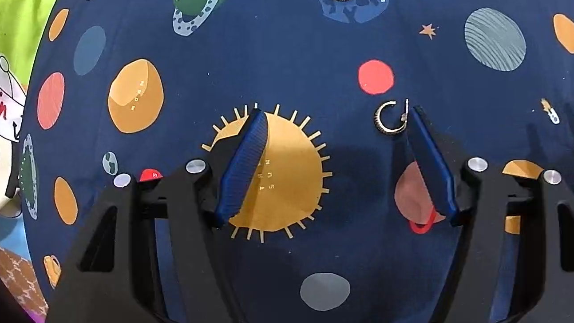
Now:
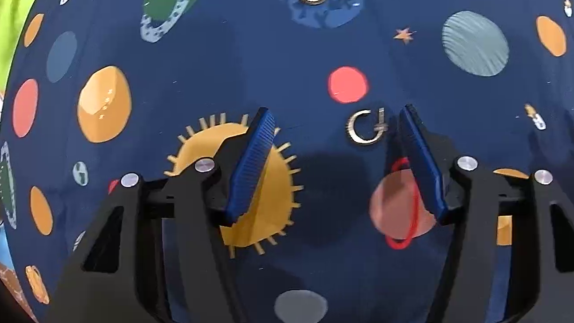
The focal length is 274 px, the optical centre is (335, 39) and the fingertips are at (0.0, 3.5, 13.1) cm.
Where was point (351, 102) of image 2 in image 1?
[378, 94]
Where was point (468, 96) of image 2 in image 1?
[487, 90]
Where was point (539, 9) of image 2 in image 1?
[555, 8]
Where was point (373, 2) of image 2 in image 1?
out of view
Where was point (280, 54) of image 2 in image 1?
[311, 48]
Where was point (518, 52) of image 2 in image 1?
[535, 48]
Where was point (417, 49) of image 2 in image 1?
[441, 44]
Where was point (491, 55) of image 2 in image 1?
[510, 51]
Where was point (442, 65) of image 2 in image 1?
[464, 60]
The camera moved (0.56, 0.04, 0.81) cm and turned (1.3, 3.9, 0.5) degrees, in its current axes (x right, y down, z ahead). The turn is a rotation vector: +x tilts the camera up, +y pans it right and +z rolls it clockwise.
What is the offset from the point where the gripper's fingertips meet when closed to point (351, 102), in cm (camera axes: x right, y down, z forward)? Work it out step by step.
Match in image 1: (378, 94)
Lens distortion: small
With the camera's turn undone = (378, 94) rotated by (-1.3, -3.9, -0.5) degrees = (360, 100)
Shift in x = 360 − 351 = 9 px, too small to triangulate
Depth by eye ≈ 13.2 cm
Right of the camera = (x − centre x) × depth ÷ focal length = (351 − 335) × 13.2 ÷ 274 = 0.8 cm
Down from the camera = (y − centre y) × depth ÷ focal length = (102 − 39) × 13.2 ÷ 274 = 3.0 cm
From the fingertips = (right, down, depth) − fingertips = (0.8, 3.0, 13.2) − (0.0, 3.5, 13.1) = (0.8, -0.5, 0.1) cm
Would the fingertips close on that exact spot? yes
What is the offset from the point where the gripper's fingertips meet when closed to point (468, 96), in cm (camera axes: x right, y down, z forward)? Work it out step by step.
Match in image 1: (487, 90)
Lens distortion: too large to triangulate
Depth by eye ≈ 13.8 cm
Right of the camera ≈ 7.5 cm
Down from the camera ≈ 3.2 cm
From the fingertips = (right, down, depth) − fingertips = (7.5, 3.2, 13.8) − (0.0, 3.5, 13.1) = (7.5, -0.3, 0.7) cm
Would the fingertips close on that exact spot? no
